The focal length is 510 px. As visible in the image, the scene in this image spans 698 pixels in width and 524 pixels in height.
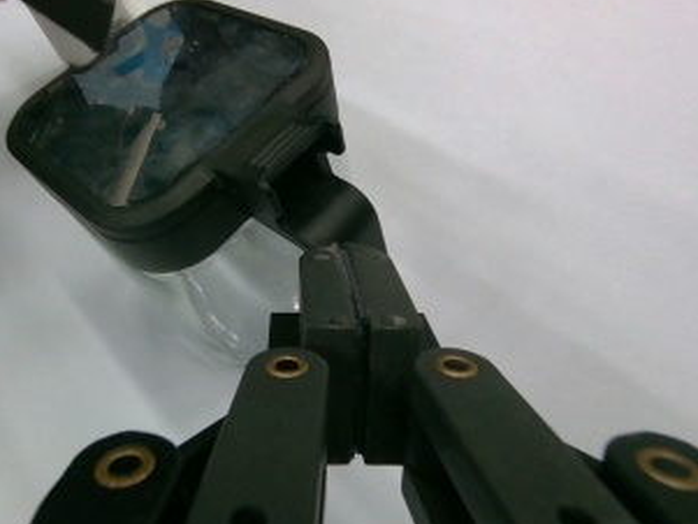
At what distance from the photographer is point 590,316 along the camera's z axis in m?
0.17

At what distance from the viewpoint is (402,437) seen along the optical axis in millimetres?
78

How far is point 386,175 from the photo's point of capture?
0.21m

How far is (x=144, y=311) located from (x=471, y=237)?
0.424ft

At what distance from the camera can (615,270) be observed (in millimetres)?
177

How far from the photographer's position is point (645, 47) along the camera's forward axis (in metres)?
0.24

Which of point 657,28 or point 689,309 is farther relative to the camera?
point 657,28

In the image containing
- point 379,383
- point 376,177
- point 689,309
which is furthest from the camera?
point 376,177

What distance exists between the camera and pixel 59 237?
8.71 inches

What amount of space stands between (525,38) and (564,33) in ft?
0.06

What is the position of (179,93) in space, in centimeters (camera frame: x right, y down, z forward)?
(-4.4, -4.3, 12.6)

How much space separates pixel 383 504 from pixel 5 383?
0.15 m

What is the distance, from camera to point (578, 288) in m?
0.18

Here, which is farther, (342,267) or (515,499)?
(342,267)

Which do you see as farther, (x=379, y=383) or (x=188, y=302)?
(x=188, y=302)

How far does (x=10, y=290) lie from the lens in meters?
0.21

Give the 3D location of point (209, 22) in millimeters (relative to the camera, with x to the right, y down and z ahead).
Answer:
(-40, -70, 142)

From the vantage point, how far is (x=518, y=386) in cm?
16.0

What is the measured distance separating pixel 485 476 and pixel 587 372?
0.12 meters

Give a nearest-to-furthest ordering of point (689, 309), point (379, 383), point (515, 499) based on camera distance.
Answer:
1. point (515, 499)
2. point (379, 383)
3. point (689, 309)

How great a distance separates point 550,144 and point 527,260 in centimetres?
5.8

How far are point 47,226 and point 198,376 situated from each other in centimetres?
11.8

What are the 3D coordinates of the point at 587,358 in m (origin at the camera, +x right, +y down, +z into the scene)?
(0.073, 0.030, 0.162)
